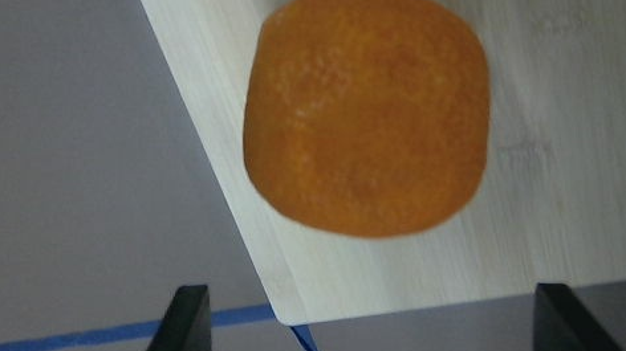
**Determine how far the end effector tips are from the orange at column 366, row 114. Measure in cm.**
roughly 5.2 cm

